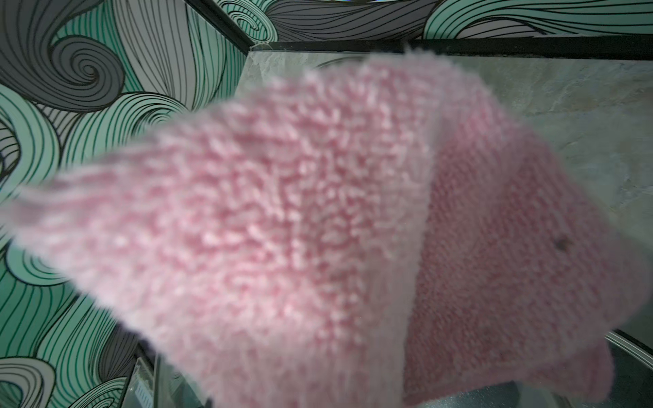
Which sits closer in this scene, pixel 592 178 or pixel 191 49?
pixel 592 178

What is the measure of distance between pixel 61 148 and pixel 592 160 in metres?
0.795

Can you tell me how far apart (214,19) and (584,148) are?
2.365 feet

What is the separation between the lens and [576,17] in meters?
0.273

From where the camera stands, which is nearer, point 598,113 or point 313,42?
point 598,113

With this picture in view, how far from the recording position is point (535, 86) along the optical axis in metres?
0.300

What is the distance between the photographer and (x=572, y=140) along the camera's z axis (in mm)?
272

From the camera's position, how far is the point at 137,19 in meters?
0.439

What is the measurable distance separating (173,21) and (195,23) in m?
0.048

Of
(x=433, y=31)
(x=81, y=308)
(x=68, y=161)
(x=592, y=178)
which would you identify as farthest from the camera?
(x=81, y=308)

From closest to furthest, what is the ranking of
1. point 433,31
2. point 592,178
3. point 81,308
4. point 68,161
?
point 592,178
point 433,31
point 68,161
point 81,308

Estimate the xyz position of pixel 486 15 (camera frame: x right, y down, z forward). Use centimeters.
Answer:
(21.1, -23.9, 31.3)

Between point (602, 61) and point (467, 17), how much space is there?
166 millimetres

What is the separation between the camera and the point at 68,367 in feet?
1.648

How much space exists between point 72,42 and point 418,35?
581 millimetres

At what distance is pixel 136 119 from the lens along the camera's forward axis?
0.484m

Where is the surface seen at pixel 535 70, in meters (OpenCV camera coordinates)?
(0.272, -0.163, 0.304)

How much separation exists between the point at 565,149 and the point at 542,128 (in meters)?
0.035

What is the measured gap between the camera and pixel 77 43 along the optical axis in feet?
1.268

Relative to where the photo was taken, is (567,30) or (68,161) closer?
(567,30)

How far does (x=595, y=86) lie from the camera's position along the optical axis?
27.2 cm

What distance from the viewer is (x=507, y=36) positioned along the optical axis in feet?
1.073

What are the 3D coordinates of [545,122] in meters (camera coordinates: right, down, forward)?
(0.269, -0.094, 0.288)
